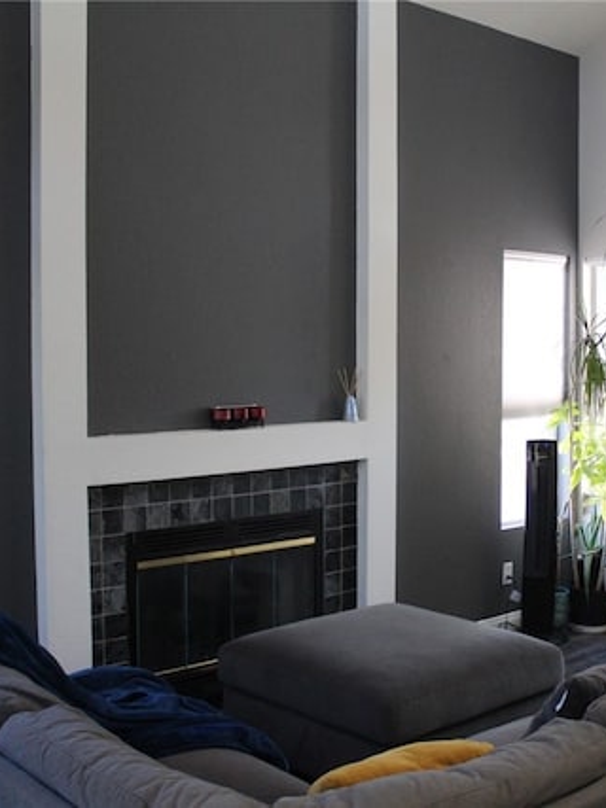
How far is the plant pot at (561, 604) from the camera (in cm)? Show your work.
Opposite edges: (561, 586), (560, 627)
Physical span ≈ 21.8 cm
Span in pixels = √((561 − 560)² + (627 − 586)²) = 41 px
Focal length ≈ 1070 px
Distance = focal length × physical span / span in pixels = 1070 × 21.8 / 41 = 568.9 cm
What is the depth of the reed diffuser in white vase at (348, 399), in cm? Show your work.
Opposite edges: (346, 368), (350, 421)
Physical span ≈ 24.7 cm
Span in pixels = √((350 − 346)² + (421 − 368)²) = 53 px
Distance = focal length × physical span / span in pixels = 1070 × 24.7 / 53 = 498.7 cm
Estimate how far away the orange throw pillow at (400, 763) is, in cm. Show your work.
Opposite edges: (311, 783), (494, 748)
Physical span ≈ 34.7 cm
Span in pixels = √((494 − 311)² + (783 − 748)²) = 186 px
Distance = focal length × physical span / span in pixels = 1070 × 34.7 / 186 = 199.6 cm
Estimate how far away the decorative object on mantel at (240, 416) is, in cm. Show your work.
Opposite edges: (208, 418), (266, 416)
Physical span ≈ 23.8 cm
Span in pixels = √((266 − 208)² + (418 − 416)²) = 58 px
Distance = focal length × physical span / span in pixels = 1070 × 23.8 / 58 = 439.1 cm
